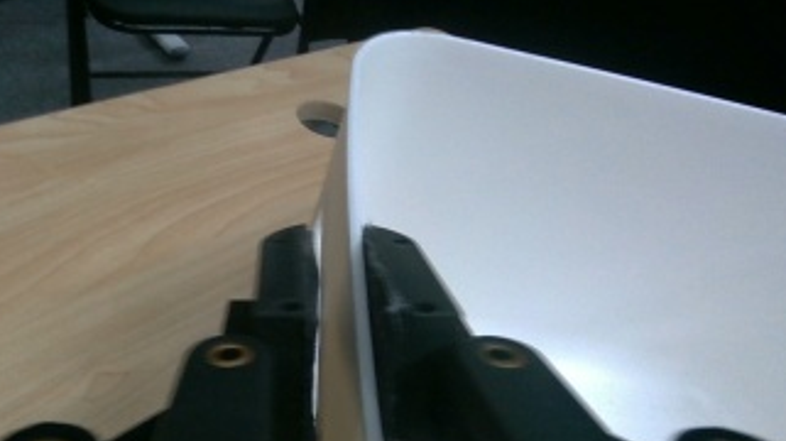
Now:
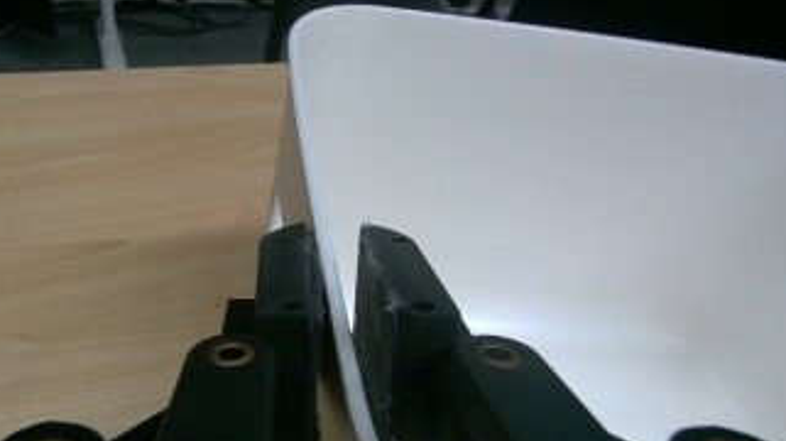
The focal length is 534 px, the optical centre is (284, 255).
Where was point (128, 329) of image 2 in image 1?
out of view
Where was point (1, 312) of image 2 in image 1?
out of view
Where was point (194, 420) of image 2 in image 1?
on the gripper
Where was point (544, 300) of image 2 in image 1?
hidden
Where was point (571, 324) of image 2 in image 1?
hidden
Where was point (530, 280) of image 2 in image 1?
hidden
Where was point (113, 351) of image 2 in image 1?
out of view
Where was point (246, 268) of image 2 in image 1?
out of view
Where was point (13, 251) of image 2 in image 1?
out of view
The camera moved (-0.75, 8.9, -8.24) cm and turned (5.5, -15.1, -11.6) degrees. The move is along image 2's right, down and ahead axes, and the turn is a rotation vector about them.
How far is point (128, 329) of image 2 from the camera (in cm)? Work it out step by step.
Match in image 1: out of view, so can't triangulate
Depth ≈ 24.9 cm
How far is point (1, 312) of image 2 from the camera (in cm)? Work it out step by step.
Match in image 1: out of view, so can't triangulate
Depth ≈ 24.5 cm
